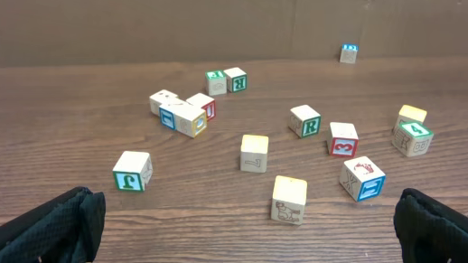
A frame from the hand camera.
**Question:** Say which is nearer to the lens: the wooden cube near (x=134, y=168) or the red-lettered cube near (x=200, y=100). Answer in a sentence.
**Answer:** Between the wooden cube near (x=134, y=168) and the red-lettered cube near (x=200, y=100), the one closer to the camera is the wooden cube.

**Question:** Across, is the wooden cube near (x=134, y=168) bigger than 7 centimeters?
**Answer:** no

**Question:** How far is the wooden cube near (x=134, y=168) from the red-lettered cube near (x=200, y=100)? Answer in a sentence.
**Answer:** Measured in 3D, the distance from the wooden cube near (x=134, y=168) to the red-lettered cube near (x=200, y=100) is 5.8 inches.

